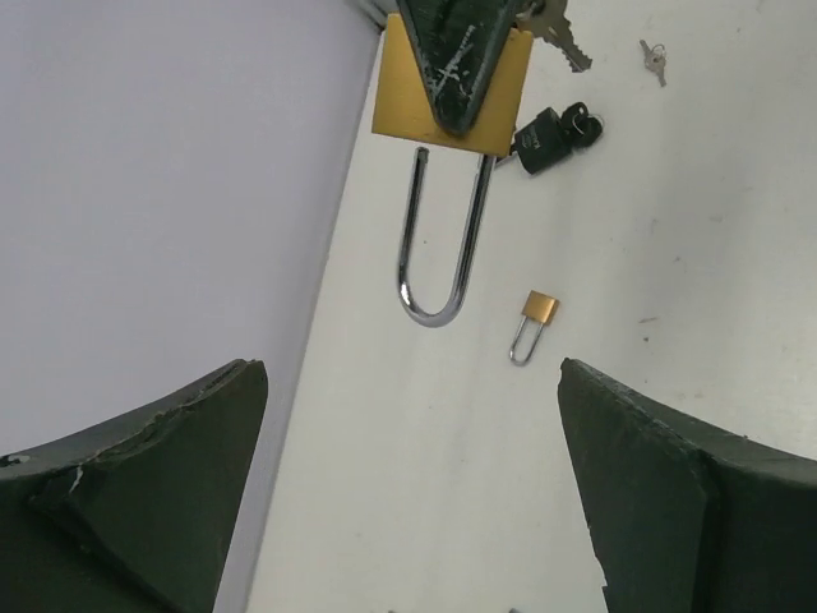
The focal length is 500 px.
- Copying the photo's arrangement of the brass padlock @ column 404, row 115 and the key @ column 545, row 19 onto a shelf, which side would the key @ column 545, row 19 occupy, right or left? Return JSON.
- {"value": "right"}
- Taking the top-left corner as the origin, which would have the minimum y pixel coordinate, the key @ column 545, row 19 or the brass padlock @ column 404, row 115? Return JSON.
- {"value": "the key"}
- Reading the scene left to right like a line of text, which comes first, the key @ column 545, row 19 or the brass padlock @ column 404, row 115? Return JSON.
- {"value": "the brass padlock"}
